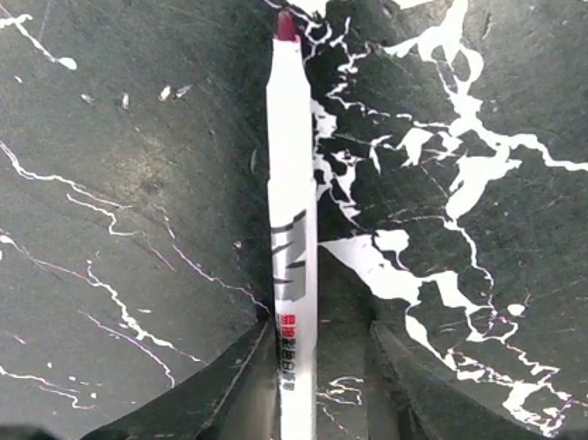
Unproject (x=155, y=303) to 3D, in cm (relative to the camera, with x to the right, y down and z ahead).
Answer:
(-3.5, 2.1, 14.1)

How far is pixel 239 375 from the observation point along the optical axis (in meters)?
0.097

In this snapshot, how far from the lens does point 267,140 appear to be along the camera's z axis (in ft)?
0.373

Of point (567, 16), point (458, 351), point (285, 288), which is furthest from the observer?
point (458, 351)

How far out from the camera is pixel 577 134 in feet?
0.370

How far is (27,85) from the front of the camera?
0.107 metres

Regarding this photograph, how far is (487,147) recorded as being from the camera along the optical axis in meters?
0.115

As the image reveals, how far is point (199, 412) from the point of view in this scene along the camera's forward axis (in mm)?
81

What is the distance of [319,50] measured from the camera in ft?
0.337

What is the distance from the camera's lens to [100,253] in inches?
5.16

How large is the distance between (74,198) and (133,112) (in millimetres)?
26

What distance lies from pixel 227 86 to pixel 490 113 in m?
0.052

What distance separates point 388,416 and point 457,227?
0.061 meters

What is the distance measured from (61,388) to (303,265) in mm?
89

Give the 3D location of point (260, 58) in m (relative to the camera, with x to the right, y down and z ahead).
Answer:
(-0.006, -0.029, 0.104)

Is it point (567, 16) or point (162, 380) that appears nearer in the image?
point (567, 16)

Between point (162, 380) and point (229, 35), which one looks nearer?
point (229, 35)

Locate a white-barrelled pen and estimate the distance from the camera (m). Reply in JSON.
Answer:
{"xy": [291, 236], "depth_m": 0.118}
